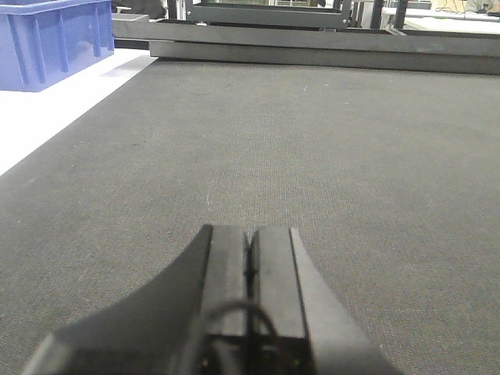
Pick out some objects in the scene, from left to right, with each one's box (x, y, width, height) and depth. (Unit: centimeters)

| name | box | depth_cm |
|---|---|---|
| blue plastic bin | [0, 0, 114, 91] | 80.9 |
| gray metal frame | [113, 21, 387, 54] | 98.8 |

